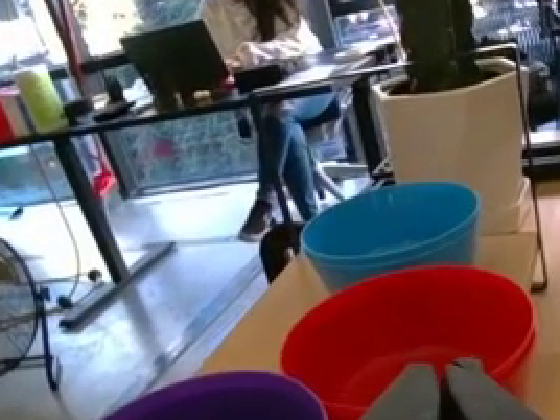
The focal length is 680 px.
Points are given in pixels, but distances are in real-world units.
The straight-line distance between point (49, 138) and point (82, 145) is 0.8 metres.
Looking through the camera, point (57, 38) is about 4.0 metres away.
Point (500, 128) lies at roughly 0.5 metres from the camera.
